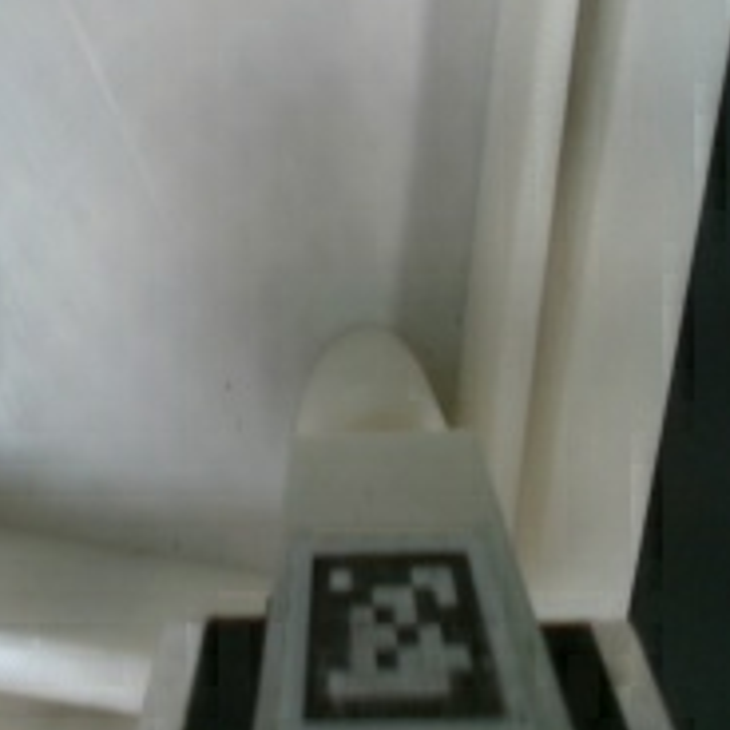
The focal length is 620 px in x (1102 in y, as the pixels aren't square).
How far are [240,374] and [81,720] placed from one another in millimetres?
52

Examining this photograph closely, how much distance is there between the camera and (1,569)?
0.132m

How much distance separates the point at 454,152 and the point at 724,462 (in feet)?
0.270

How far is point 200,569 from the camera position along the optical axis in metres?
0.145

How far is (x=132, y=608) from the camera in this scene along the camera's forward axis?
5.22 inches

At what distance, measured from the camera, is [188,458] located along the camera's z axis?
142 millimetres

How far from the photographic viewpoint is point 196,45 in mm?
130

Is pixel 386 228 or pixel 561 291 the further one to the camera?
pixel 386 228

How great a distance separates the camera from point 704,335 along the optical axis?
0.153m

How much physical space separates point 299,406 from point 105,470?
0.144 feet

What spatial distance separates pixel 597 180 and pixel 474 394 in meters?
0.034

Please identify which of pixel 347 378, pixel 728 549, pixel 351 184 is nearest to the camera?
pixel 347 378

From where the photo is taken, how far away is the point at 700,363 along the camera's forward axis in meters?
0.154

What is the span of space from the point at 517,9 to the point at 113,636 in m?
0.108

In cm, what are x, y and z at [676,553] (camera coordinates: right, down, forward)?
(7.8, 2.6, 16.0)

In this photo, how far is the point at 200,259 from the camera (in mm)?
136

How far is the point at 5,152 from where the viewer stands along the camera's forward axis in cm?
12.9

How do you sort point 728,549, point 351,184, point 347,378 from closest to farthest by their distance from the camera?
point 347,378, point 351,184, point 728,549

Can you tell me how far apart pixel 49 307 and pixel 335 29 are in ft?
0.230

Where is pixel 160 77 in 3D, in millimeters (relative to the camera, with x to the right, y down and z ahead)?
(-43, -34, 130)

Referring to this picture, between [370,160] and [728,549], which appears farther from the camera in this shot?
[728,549]

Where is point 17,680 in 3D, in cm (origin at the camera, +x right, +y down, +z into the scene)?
(-6.7, 3.4, 12.1)

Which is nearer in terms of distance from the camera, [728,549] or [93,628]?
[93,628]
